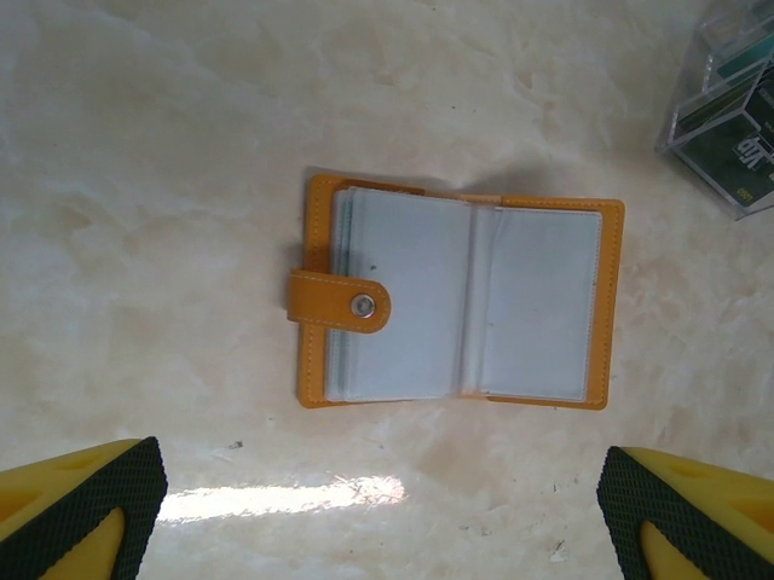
[request] The card holder @ <498, 284> — how wide is it in reality (mm)? Leave out the unit.
[reply] 98
[request] For this image, determine the depth of the shiny metal snap @ <364, 307>. Report lengths in mm. Leave out the unit.
[reply] 190
[request] camera to the card holder @ <498, 284> distance pls
Report lengths in mm. Leave out the unit.
[reply] 242
